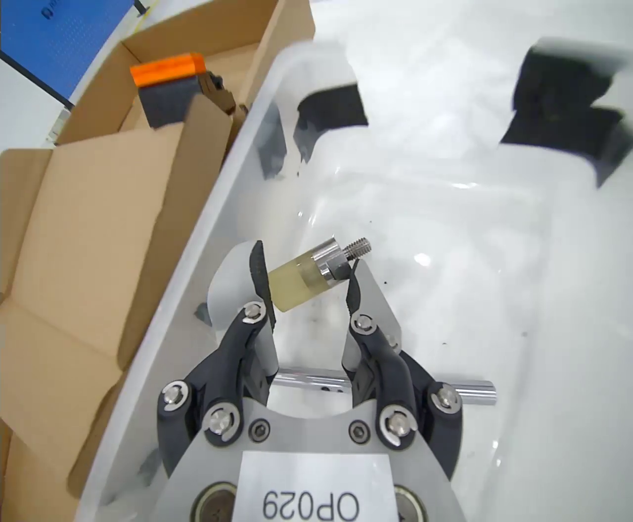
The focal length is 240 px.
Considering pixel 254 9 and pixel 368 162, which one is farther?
pixel 254 9

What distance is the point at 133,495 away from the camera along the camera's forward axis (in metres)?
0.12

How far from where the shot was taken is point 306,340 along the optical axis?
180 mm

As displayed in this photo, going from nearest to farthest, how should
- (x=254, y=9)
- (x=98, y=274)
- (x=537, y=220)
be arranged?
(x=537, y=220)
(x=98, y=274)
(x=254, y=9)

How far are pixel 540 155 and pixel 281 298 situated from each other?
22.3cm

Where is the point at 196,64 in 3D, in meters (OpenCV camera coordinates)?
(-0.094, -0.174, 0.195)

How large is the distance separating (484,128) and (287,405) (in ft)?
0.89

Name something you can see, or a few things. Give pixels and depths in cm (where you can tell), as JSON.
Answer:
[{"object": "steel rod", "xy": [474, 388], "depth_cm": 14.1}, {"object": "clear plastic bin", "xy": [237, 162]}]

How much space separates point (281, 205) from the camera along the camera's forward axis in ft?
0.63

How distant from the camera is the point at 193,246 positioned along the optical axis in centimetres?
13.5

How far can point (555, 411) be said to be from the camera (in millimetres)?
126

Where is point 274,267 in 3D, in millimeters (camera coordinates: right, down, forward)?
(-25, 2, 198)

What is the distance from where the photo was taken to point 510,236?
0.16 meters

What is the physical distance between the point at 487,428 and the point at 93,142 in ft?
1.45

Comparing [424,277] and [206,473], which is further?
[424,277]

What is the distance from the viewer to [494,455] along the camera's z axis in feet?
0.42

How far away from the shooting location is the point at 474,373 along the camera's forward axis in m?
0.14

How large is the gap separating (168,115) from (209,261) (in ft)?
0.55
